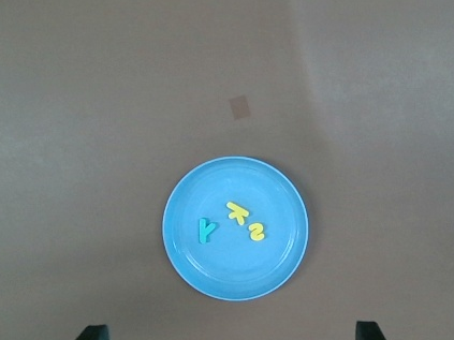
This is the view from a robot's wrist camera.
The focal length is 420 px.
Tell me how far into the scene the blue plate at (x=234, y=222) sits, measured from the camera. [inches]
about 22.9 inches
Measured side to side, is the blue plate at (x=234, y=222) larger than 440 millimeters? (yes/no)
no
